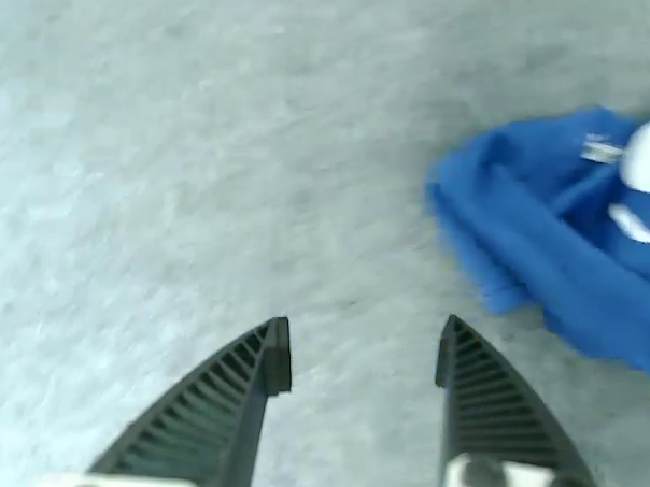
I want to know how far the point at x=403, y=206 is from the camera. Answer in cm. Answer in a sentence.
The z-distance from the camera to the point at x=403, y=206 is 27.3 cm.

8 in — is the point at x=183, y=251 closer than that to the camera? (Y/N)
N

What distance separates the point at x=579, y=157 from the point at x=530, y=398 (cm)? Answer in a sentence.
The distance of the point at x=579, y=157 from the point at x=530, y=398 is about 20.4 cm.

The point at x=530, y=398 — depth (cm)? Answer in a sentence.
The point at x=530, y=398 lies at roughly 9.6 cm from the camera.

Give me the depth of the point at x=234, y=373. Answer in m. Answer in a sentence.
The distance from the camera to the point at x=234, y=373 is 0.107 m.

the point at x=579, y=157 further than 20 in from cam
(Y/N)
N

